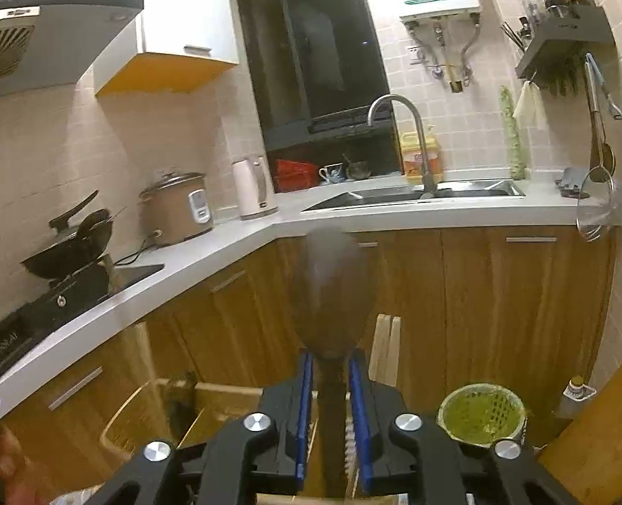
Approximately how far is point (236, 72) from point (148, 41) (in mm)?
680

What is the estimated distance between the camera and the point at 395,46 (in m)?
1.193

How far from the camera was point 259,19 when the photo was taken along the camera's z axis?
1.485 meters

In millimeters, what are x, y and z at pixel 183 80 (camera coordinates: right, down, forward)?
(-586, -793, 1251)

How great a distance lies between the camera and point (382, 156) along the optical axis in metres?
1.444

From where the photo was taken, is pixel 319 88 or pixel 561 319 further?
pixel 319 88

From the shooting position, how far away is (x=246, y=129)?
1546mm

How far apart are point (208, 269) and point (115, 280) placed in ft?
0.929

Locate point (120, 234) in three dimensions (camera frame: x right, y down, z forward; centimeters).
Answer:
(-76.3, -8.7, 113.5)

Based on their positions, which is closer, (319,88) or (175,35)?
(175,35)

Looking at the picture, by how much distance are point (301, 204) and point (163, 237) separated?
1.819 ft

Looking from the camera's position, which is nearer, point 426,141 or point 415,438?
point 415,438

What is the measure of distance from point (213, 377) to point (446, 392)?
2.532ft

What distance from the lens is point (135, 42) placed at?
2.675 feet

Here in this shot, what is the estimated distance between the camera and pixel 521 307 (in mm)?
775

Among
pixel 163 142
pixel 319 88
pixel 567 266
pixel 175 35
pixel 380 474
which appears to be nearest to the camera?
pixel 380 474

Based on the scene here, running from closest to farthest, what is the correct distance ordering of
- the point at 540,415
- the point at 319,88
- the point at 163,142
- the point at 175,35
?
the point at 540,415 → the point at 175,35 → the point at 163,142 → the point at 319,88

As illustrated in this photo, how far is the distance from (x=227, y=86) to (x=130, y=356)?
52.29 inches

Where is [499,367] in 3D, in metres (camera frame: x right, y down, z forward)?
(0.600, 0.357, 0.861)

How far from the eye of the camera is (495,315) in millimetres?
820

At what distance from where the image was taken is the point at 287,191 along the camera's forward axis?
165.1 cm

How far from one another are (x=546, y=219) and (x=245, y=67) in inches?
61.47

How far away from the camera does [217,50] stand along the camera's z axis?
1145mm
